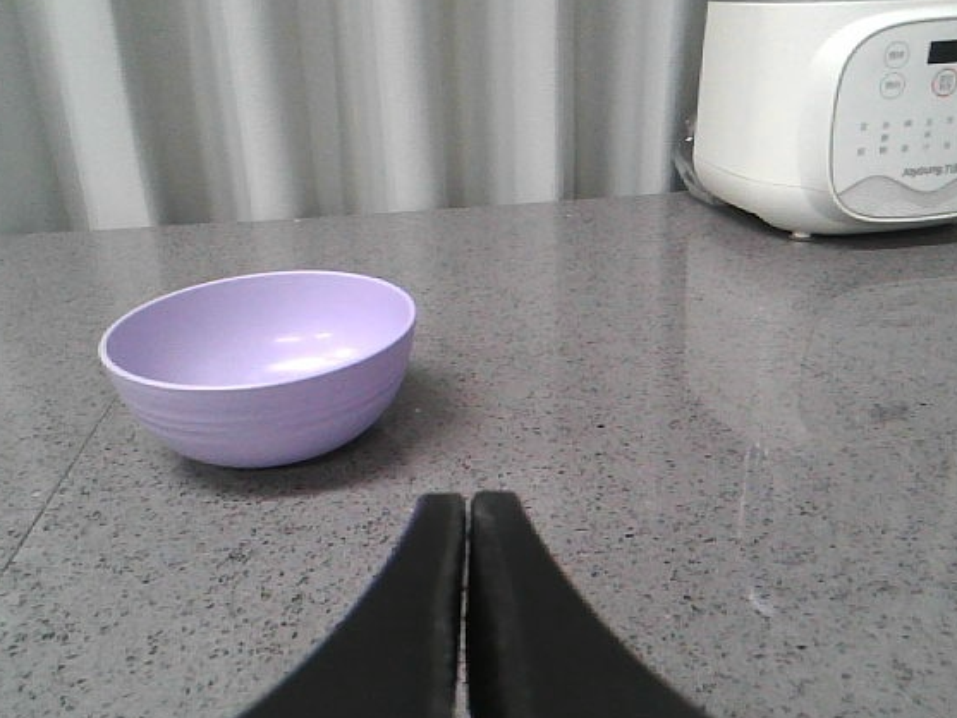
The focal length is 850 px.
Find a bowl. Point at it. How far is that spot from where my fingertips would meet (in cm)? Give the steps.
Where the fingertips would meet: at (471, 553), depth ≈ 12.0 cm
Bowl: at (251, 370), depth ≈ 42.2 cm
Ahead = object depth − fingertip depth = 42.2 − 12.0 = 30.2 cm
Right of the fingertips ≈ -10.9 cm
Down from the fingertips ≈ -1.5 cm
Total distance = √(ahead² + right² + down²) = √(30.2² + (-10.9)² + (-1.5)²) = 32.1 cm
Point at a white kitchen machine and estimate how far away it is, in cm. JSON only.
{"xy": [858, 110], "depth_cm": 56.2}
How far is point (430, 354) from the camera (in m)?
0.475
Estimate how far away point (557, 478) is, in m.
0.355
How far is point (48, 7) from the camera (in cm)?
70.5
